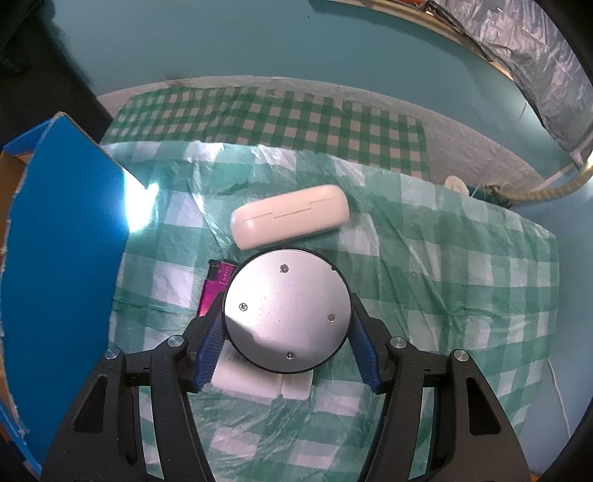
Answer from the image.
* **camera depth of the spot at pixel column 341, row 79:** 53.9cm
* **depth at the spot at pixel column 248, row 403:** 12.8cm
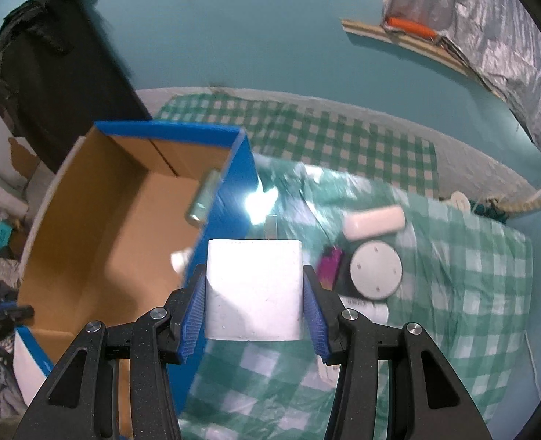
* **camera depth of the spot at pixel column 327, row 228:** 25.1cm
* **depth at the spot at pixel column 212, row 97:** 83.1cm
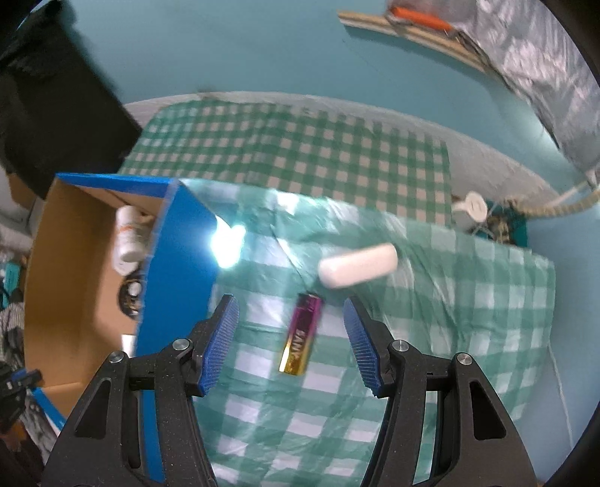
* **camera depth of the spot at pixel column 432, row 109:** 51.5cm
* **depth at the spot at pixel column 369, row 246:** 22.3cm
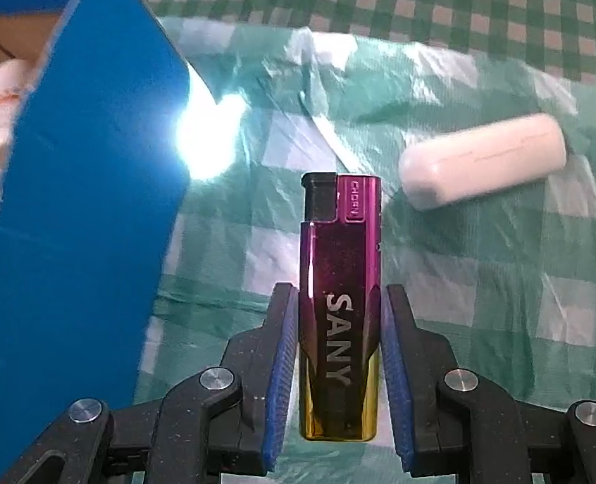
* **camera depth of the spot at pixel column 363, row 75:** 20.2cm
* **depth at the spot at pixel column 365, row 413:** 11.3cm
